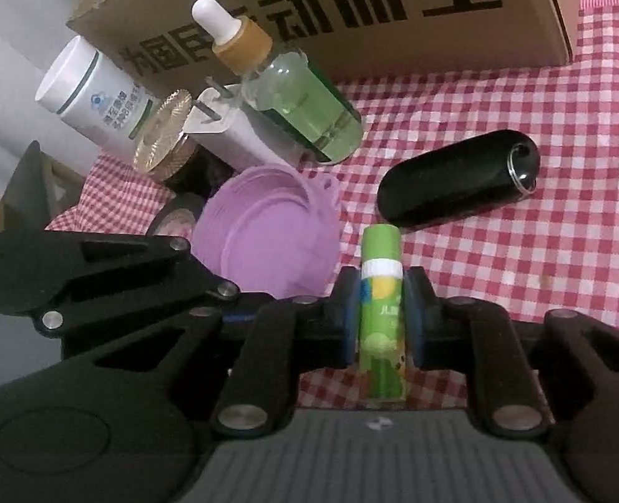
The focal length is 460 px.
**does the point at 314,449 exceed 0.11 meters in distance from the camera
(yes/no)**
no

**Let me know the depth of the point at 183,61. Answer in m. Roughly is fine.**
~0.27 meters

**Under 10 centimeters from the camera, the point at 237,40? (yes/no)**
no

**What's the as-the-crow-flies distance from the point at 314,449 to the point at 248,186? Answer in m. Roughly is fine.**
~0.18 meters

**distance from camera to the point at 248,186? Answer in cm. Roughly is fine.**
~23 centimeters

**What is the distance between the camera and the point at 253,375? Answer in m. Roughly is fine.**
~0.07 meters

